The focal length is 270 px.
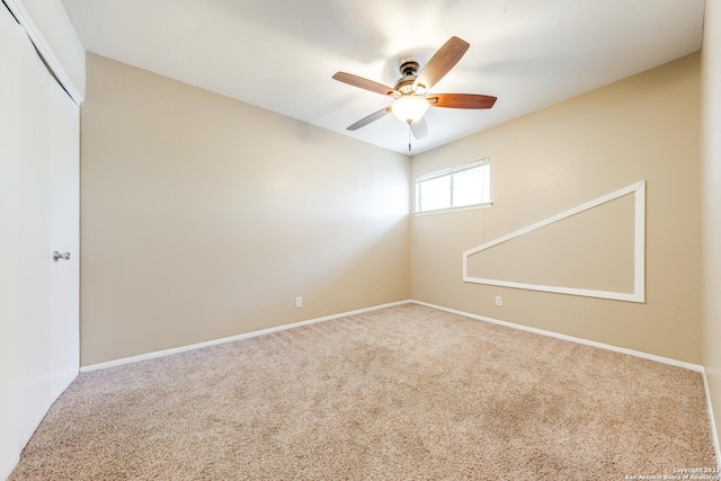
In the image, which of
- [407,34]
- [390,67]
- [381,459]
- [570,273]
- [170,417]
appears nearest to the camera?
[381,459]

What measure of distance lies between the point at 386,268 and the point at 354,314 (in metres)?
0.92

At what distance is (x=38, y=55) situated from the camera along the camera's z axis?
63.8 inches

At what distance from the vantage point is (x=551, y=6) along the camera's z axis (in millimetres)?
1721

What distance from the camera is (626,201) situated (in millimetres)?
2473

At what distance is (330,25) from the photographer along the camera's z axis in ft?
6.17

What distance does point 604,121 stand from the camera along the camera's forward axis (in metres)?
2.60

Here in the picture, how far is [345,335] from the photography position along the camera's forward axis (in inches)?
118

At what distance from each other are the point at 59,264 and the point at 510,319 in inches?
166

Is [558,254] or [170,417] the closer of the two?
[170,417]

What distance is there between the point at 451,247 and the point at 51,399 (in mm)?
4079

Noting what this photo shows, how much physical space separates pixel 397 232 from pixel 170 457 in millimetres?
3689

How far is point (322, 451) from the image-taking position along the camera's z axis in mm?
1331

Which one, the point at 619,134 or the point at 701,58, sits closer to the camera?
the point at 701,58

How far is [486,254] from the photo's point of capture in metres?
3.52

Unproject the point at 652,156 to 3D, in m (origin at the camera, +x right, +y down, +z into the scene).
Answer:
(2.55, -0.74, 2.34)

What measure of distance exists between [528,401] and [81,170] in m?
3.68

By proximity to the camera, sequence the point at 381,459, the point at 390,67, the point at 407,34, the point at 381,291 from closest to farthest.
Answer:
the point at 381,459, the point at 407,34, the point at 390,67, the point at 381,291

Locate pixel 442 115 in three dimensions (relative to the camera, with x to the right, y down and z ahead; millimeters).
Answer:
(955, -1461, 3135)

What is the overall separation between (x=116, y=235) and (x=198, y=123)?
1.27 meters

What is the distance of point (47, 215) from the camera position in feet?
5.52

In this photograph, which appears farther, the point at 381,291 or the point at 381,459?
the point at 381,291

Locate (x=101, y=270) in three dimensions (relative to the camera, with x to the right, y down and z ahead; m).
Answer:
(-2.12, 0.25, 2.20)
